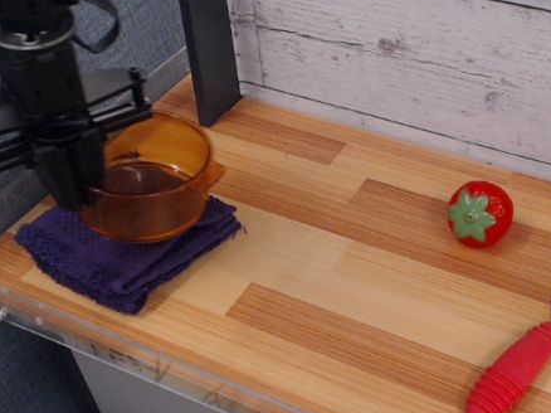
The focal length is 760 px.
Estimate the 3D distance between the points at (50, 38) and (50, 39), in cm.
0.1
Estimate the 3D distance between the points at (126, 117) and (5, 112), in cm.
6.2
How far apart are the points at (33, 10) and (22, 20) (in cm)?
0.9
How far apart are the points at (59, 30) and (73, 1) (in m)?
0.01
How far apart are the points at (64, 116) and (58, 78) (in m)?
0.02
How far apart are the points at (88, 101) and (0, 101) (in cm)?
4.3
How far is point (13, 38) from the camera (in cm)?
34.9
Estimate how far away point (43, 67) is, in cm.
36.5
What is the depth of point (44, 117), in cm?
38.3
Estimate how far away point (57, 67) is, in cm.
37.0
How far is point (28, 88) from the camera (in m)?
0.37
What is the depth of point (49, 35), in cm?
35.2
